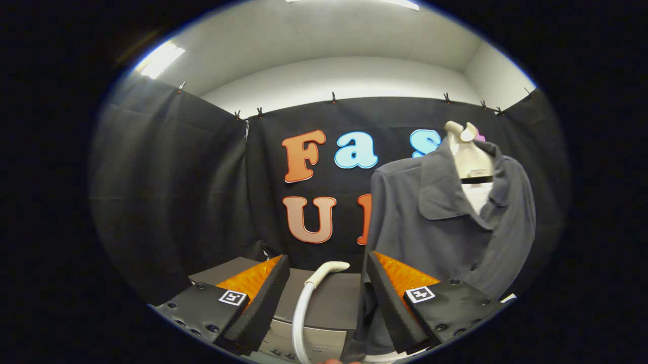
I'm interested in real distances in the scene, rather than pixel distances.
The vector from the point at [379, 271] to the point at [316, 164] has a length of 104.4cm.
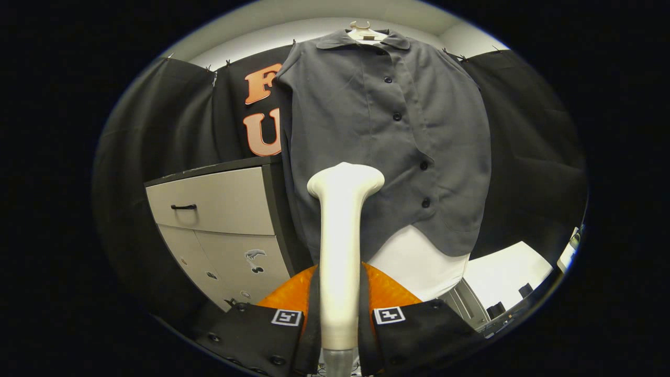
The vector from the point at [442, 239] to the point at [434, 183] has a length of 14.4cm.
